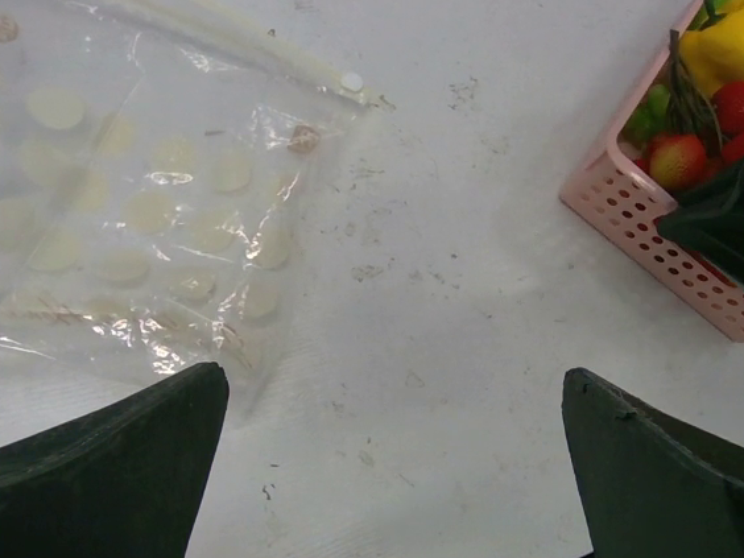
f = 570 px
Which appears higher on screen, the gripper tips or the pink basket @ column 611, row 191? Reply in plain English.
The pink basket @ column 611, row 191 is higher in the image.

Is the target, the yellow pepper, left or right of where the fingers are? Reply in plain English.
Measured against the claw, the yellow pepper lies right.

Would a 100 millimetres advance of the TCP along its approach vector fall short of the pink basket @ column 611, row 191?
yes

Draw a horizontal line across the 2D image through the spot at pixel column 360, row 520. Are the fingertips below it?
No.

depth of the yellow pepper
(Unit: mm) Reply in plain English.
The camera is separated from the yellow pepper by 409 millimetres.

